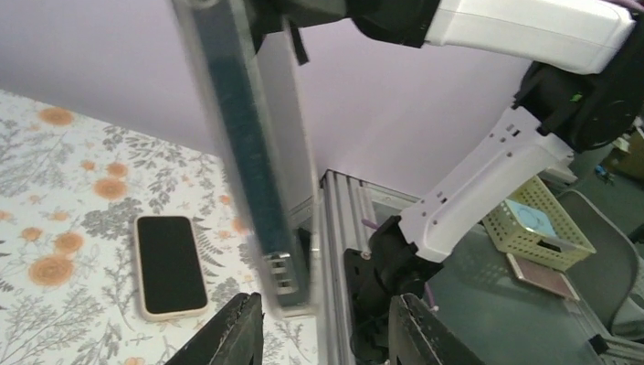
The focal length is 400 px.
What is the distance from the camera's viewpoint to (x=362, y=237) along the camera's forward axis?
69.5 cm

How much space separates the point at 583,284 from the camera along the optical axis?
88.9 centimetres

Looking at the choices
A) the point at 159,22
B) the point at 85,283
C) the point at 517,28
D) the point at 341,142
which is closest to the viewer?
the point at 517,28

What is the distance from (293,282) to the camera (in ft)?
0.300

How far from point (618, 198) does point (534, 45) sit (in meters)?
3.823

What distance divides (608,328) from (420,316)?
3.406 feet

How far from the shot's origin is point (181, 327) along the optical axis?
1.459 feet

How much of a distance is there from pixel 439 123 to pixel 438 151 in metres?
0.067

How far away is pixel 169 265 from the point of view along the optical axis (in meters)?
0.482

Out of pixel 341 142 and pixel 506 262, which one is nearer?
pixel 341 142

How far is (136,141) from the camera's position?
0.641 meters

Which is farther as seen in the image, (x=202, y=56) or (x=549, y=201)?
(x=549, y=201)

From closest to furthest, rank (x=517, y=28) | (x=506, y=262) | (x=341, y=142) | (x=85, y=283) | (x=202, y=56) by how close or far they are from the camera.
(x=202, y=56) < (x=517, y=28) < (x=85, y=283) < (x=341, y=142) < (x=506, y=262)

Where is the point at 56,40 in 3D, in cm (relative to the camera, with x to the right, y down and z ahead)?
(-42.8, -22.7, 62.1)

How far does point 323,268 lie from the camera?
0.606 meters

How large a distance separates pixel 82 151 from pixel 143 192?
0.113 m

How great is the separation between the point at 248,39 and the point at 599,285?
1.073m

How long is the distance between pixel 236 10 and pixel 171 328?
1.468ft

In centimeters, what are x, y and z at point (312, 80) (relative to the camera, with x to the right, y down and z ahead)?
(-1.6, -17.9, 69.5)

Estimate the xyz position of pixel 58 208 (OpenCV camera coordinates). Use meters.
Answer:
(-0.330, 0.032, 0.490)

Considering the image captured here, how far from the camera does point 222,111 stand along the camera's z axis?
0.072 meters

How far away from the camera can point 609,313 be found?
2.888 ft

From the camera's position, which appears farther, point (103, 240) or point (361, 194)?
point (361, 194)
